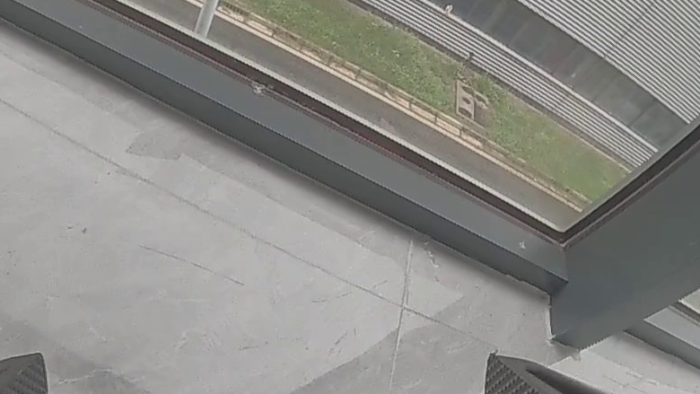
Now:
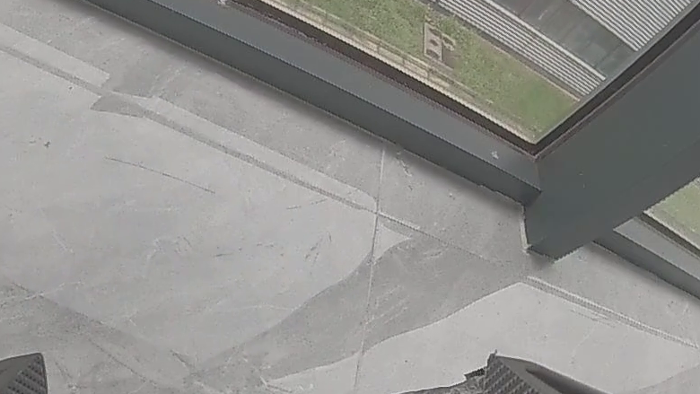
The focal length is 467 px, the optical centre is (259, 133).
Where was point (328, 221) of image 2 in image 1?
[354, 314]
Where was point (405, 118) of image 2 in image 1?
[434, 209]
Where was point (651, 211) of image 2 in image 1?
[686, 299]
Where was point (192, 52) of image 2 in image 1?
[227, 139]
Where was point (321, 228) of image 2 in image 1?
[347, 321]
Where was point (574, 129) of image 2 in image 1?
[605, 218]
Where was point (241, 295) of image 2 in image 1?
[265, 388]
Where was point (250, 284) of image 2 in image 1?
[275, 377]
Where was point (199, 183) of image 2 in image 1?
[230, 274]
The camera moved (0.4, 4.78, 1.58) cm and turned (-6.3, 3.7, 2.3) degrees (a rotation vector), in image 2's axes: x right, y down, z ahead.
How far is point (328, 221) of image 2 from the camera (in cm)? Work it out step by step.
In image 1: (354, 314)
Lens distortion: too large to triangulate
Depth by eye ~ 52.3 cm
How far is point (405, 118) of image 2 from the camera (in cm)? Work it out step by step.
In image 1: (434, 209)
Lens distortion: too large to triangulate
Depth by eye ~ 60.7 cm
